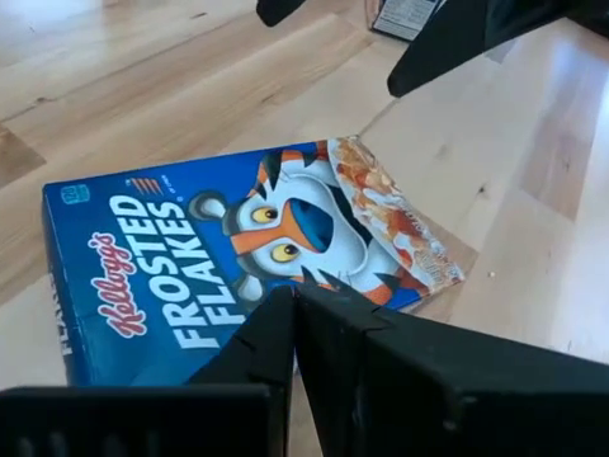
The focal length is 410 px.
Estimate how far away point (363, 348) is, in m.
0.061
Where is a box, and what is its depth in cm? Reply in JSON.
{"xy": [178, 236], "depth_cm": 12.0}
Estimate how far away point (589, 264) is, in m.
0.227
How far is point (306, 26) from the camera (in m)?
0.316
